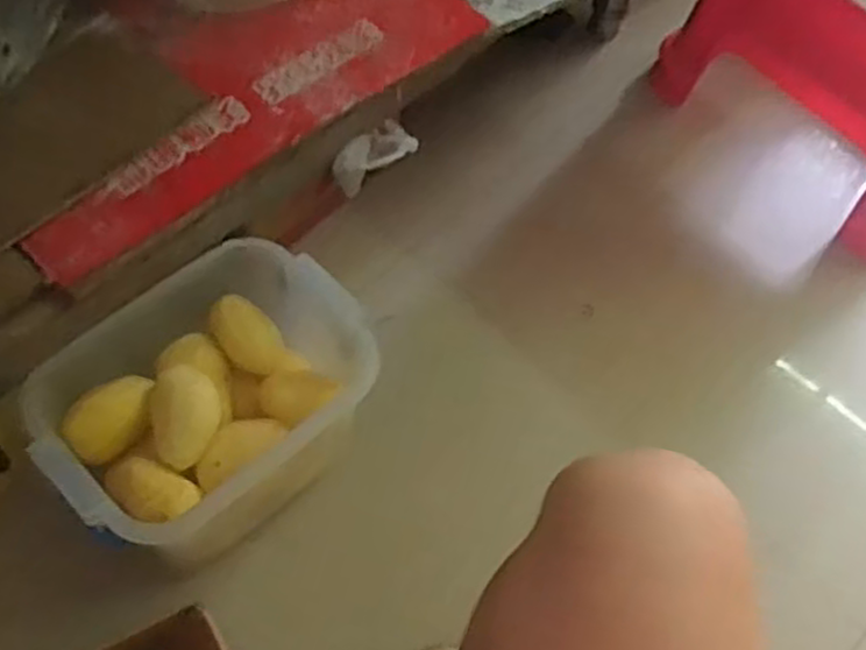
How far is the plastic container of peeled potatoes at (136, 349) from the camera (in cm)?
76.4
